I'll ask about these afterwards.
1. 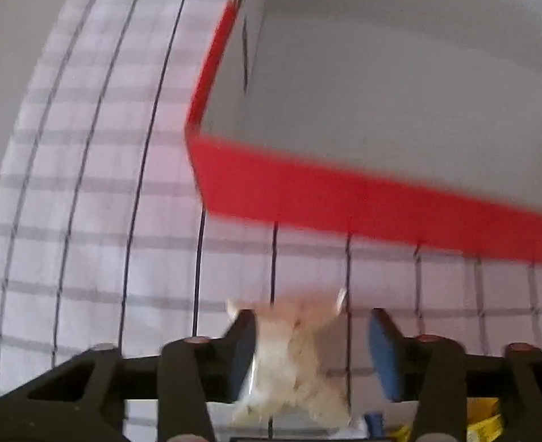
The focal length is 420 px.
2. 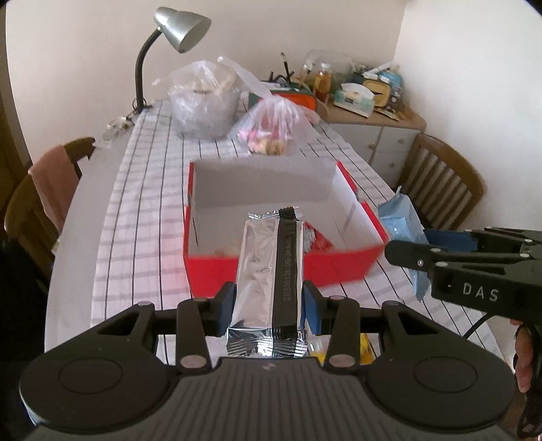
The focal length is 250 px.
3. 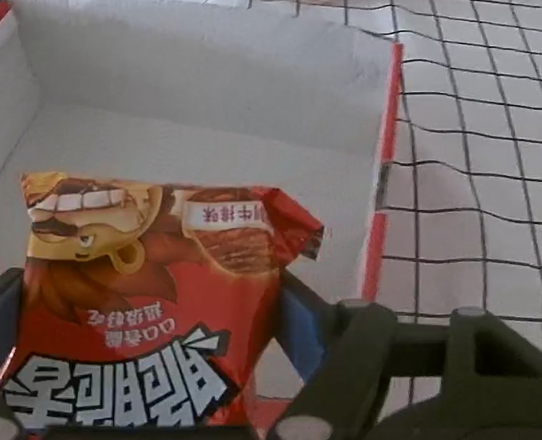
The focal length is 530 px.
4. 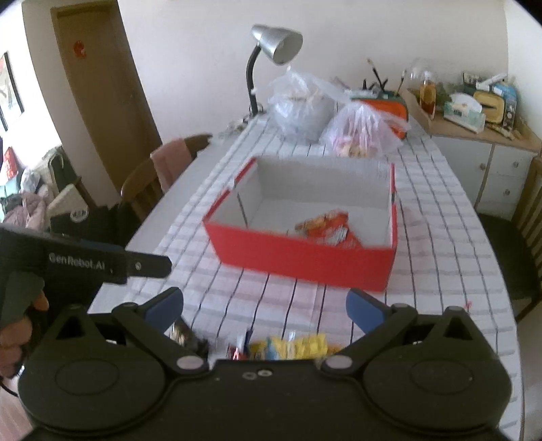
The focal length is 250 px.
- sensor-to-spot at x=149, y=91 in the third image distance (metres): 0.37
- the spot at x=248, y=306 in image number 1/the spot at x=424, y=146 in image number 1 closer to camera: spot at x=248, y=306 in image number 1
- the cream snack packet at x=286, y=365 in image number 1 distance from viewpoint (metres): 0.22
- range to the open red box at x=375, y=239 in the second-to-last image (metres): 0.23
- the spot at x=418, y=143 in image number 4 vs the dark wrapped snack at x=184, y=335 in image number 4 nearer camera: dark wrapped snack at x=184, y=335 in image number 4
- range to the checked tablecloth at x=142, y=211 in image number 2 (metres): 0.45
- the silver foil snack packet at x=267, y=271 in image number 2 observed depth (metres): 0.14
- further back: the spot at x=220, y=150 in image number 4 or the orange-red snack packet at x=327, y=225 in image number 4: spot at x=220, y=150 in image number 4
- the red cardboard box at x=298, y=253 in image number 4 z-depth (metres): 0.32
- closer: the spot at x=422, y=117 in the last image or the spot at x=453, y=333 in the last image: spot at x=453, y=333 in the last image
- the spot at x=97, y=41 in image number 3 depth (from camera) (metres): 0.34
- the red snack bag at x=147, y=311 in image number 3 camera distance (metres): 0.12
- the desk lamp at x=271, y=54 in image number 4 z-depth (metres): 0.64
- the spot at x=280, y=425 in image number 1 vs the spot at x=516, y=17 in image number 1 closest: spot at x=280, y=425 in image number 1
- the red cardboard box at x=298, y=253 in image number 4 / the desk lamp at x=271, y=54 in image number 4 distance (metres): 0.65
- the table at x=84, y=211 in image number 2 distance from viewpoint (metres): 0.44
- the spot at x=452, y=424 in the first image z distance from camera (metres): 0.06
